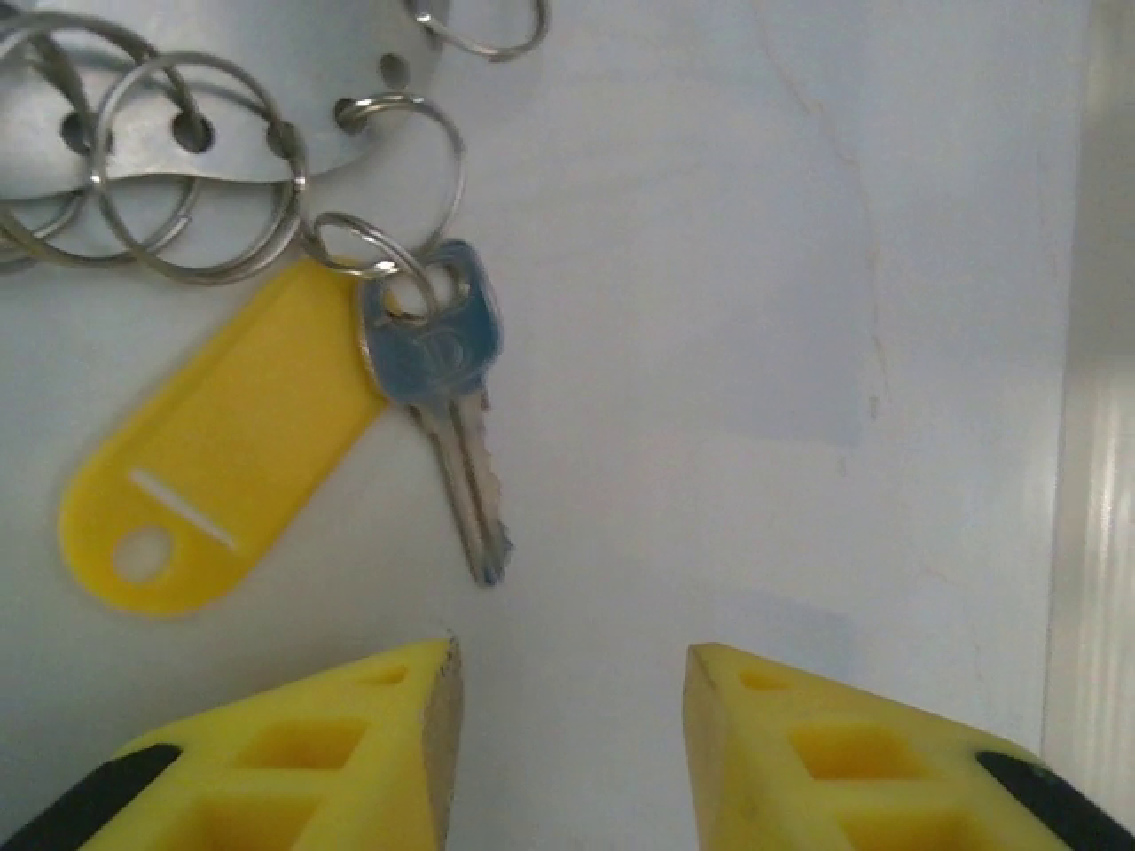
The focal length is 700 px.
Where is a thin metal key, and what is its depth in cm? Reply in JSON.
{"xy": [431, 359], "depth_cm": 9.7}
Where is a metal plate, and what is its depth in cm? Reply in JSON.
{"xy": [313, 57], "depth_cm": 8.5}
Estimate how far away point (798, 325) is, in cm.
16.8
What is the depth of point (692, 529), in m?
0.146
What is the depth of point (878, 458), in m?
0.205
